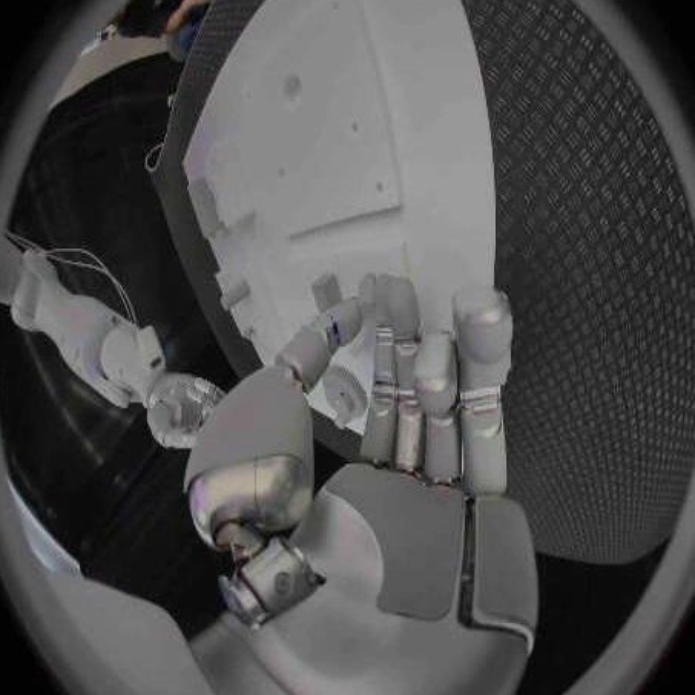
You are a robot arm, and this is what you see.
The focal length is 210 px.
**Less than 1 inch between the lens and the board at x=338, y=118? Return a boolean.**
False

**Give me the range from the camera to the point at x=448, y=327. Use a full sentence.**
The point at x=448, y=327 appears at a camera distance of 5.0 inches.

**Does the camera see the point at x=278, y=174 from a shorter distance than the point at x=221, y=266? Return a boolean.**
True

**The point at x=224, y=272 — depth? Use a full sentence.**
The range from the camera to the point at x=224, y=272 is 11.3 inches.

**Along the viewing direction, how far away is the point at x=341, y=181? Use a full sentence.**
The estimated depth of the point at x=341, y=181 from the camera is 4.4 inches.

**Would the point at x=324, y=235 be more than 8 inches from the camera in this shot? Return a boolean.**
False

